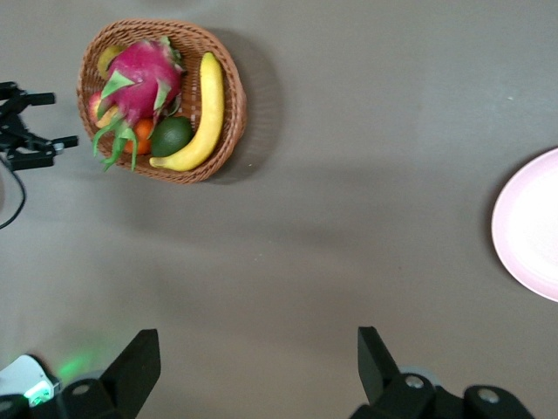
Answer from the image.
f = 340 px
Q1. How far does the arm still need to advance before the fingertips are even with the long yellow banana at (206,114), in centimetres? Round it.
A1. 38

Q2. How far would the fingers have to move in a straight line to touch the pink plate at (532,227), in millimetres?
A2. 412

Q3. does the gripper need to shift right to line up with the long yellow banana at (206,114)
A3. No.

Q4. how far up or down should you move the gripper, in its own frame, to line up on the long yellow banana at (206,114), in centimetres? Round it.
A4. 17 up

